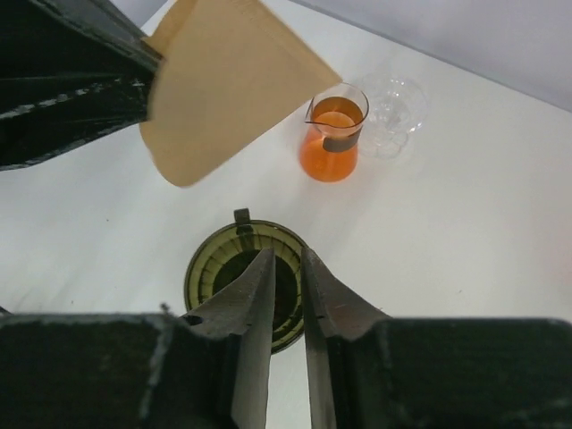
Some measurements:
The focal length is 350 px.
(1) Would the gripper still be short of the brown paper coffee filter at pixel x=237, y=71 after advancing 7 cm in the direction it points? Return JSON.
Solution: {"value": false}
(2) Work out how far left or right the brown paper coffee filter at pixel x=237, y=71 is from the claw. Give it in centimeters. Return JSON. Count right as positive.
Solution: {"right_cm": -2.0}
